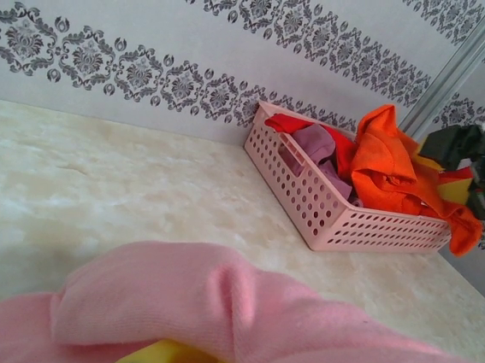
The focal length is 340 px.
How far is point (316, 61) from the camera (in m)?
0.52
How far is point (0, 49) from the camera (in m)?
0.33
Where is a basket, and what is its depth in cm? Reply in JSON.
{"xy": [328, 222], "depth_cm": 39.2}
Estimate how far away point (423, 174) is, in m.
0.48
